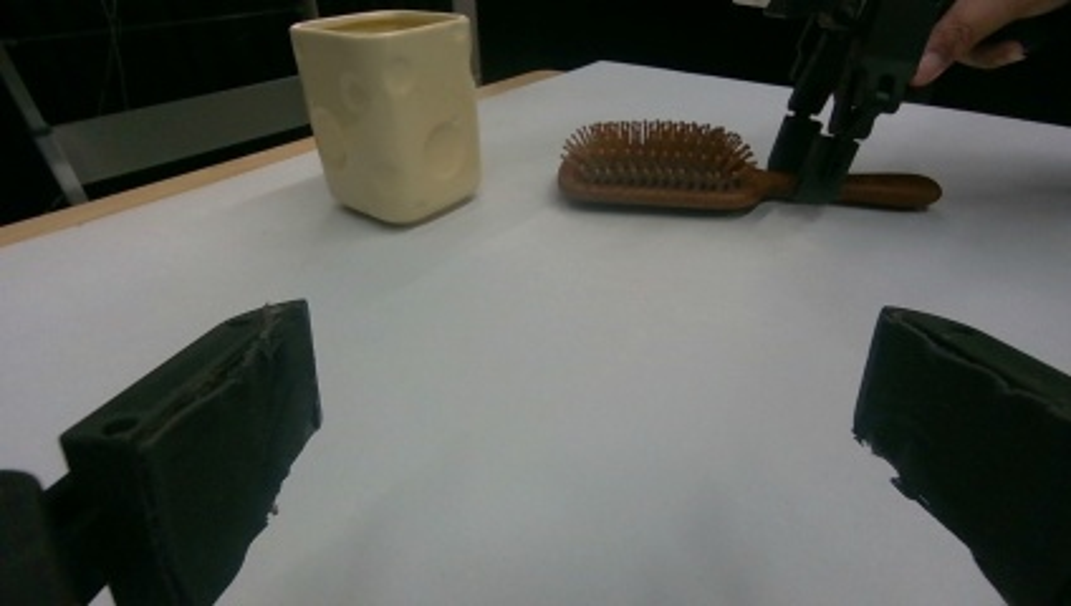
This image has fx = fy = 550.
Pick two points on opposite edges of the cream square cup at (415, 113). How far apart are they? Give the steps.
True size ~ 9.8 cm
Edge pixels: (314, 128), (476, 105)
Size in pixels = sqrt((476 - 314)**2 + (128 - 105)**2) = 164 px
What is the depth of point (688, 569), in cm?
15.9
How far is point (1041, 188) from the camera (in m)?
0.371
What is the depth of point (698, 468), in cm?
18.8
